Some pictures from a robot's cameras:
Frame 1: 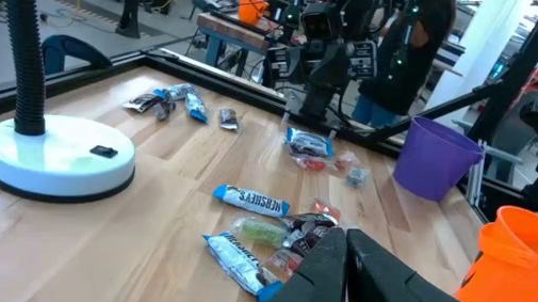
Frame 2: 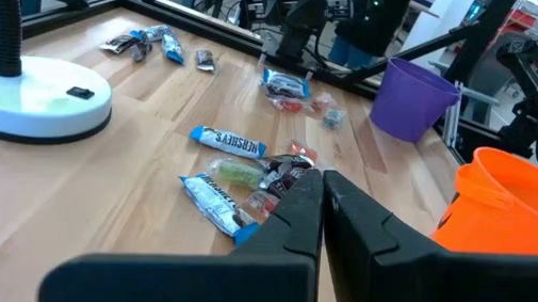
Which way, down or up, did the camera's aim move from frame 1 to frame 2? Down.
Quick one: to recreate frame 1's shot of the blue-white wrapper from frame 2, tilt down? No.
